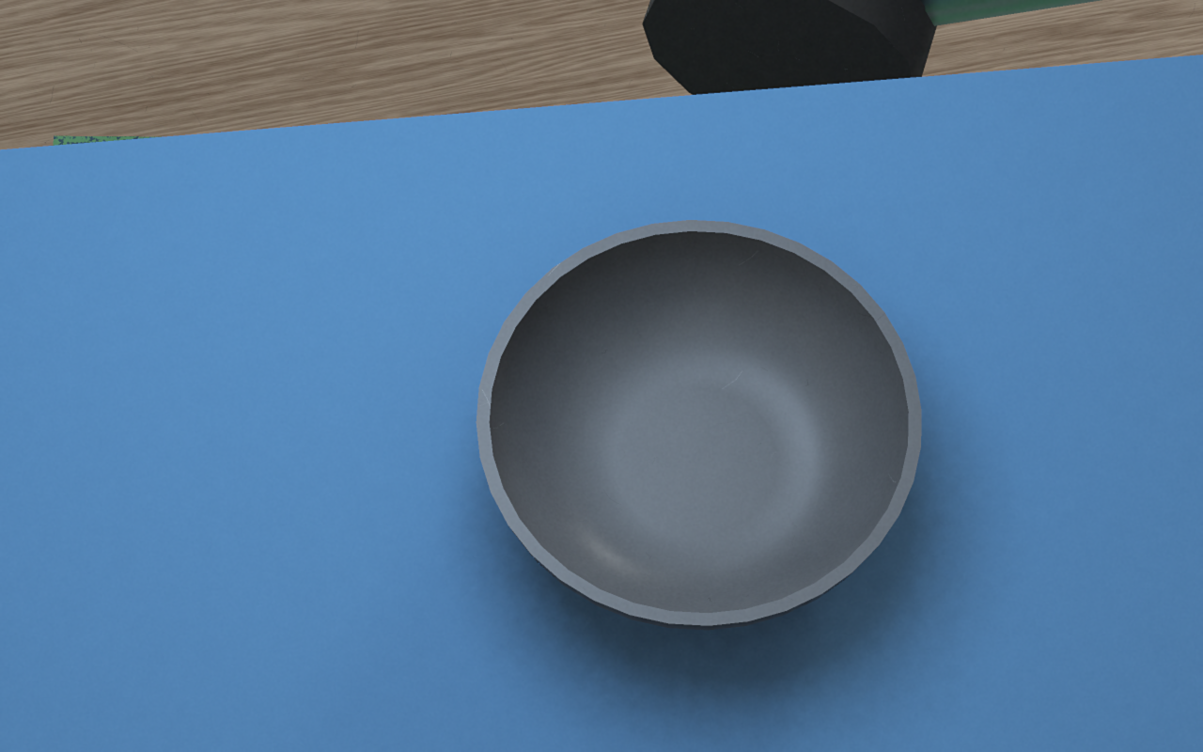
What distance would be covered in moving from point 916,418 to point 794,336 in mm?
44

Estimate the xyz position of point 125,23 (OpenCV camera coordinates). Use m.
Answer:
(-0.325, -0.240, 2.248)

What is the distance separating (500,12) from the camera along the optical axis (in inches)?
88.70

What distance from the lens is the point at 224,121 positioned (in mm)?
2216

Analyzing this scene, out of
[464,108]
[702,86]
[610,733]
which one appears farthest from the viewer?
[464,108]

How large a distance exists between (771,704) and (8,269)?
0.702 feet

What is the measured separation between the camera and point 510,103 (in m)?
2.222

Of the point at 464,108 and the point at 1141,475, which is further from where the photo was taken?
the point at 464,108

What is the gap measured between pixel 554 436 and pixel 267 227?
0.092 meters

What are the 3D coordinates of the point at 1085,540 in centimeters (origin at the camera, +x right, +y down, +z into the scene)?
(11.3, 3.8, 77.1)

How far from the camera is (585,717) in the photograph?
2.468ft

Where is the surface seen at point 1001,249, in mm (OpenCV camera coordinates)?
(97, -31, 804)

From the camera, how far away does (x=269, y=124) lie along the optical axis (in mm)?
2215

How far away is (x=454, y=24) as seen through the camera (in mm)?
2249

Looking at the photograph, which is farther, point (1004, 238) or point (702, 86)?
point (702, 86)

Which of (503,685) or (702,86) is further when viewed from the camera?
(702,86)

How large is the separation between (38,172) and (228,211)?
0.049m

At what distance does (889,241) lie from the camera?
2.640ft

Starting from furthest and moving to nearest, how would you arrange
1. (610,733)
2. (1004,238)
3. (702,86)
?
(702,86), (1004,238), (610,733)

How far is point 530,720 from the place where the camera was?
752mm

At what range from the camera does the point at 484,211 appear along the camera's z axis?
0.808 metres

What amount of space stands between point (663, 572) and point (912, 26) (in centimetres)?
42.1

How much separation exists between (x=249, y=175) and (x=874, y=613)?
0.620 feet
